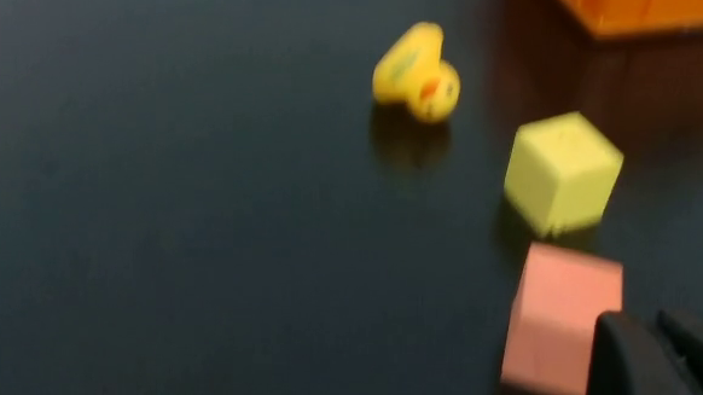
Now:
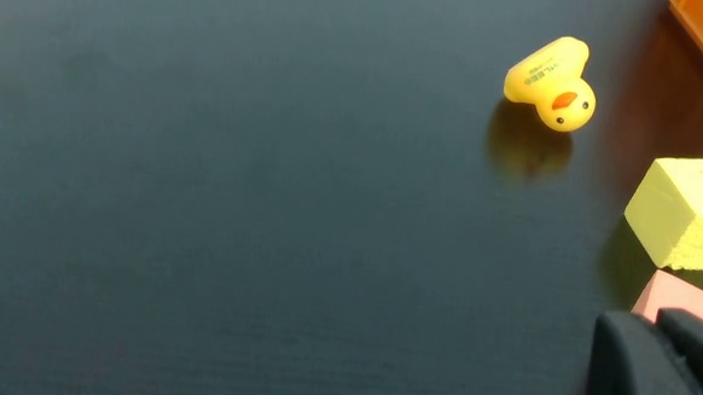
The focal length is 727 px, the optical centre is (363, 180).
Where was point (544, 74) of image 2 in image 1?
[405, 67]
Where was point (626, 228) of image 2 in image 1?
[508, 202]
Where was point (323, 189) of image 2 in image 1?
[218, 242]
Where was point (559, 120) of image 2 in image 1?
[428, 112]
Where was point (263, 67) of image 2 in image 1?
[136, 128]
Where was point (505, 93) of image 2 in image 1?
[375, 96]
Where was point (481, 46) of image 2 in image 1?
[347, 46]
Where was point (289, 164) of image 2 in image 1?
[180, 226]
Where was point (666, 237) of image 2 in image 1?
[544, 201]
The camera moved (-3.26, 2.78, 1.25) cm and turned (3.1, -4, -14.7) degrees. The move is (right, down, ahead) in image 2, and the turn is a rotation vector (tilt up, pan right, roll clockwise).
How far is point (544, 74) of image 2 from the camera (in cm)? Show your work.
Match in image 1: (405, 67)
Lens distortion: small
With the camera's turn undone = (405, 67) rotated by (-3.1, 4, 14.7) degrees = (478, 127)
Disparity in x = 478 - 544 = -66 px
Pixels from centre = 478 - 363 = 115 px
Depth = (focal length · move right - pixels from centre · move ahead) / disparity = (727 · (-3.26) - 115 · 1.25) / (-66) = (-2370.02 - 143.75) / (-66) = -2513.77 / (-66) = 38.1 cm
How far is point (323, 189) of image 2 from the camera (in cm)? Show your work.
Match in image 1: (218, 242)
Lens distortion: small
With the camera's turn undone = (218, 242) rotated by (-3.1, 4, 14.7) degrees = (253, 248)
Disparity in x = 253 - 323 = -70 px
Pixels from centre = 253 - 363 = -110 px
Depth = (focal length · move right - pixels from centre · move ahead) / disparity = (727 · (-3.26) - (-110) · 1.25) / (-70) = (-2370.02 - (-137.5)) / (-70) = -2232.52 / (-70) = 31.9 cm
